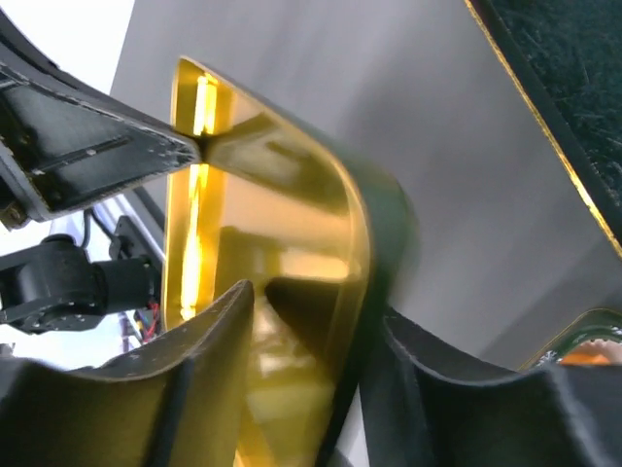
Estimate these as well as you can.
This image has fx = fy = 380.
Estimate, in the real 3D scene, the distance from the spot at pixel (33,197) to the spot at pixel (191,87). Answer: 94mm
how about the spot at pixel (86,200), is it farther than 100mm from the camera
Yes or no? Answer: Yes
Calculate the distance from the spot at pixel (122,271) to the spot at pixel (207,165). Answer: 284mm
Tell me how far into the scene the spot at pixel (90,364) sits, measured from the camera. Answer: 603mm
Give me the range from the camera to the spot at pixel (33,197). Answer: 184mm
